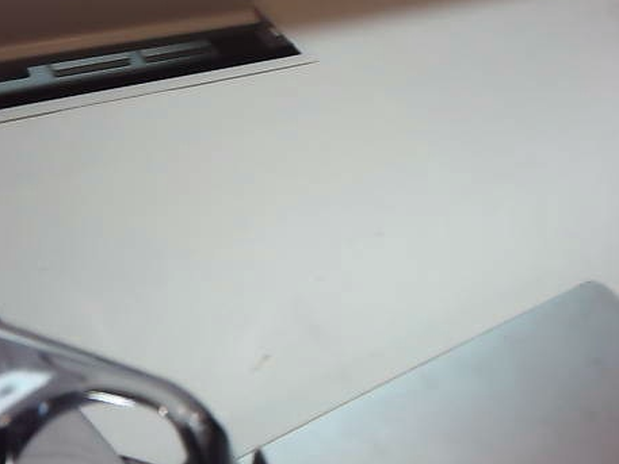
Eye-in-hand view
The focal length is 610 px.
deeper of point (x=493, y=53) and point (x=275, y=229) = point (x=493, y=53)
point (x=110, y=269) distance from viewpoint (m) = 0.366
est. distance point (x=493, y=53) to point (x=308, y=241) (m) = 0.351
